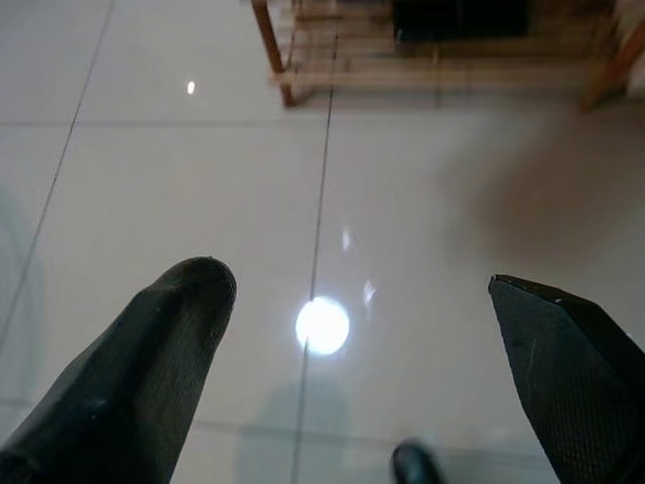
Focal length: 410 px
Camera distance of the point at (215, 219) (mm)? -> About 819 millimetres
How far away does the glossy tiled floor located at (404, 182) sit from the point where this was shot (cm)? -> About 81.9 centimetres
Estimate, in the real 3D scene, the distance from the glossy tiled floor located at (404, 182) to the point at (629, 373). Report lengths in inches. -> About 30.6 inches
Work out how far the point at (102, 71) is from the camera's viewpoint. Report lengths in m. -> About 1.000 metres
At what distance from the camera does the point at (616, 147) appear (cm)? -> About 82.9 centimetres
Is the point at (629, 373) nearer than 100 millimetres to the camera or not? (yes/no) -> Yes
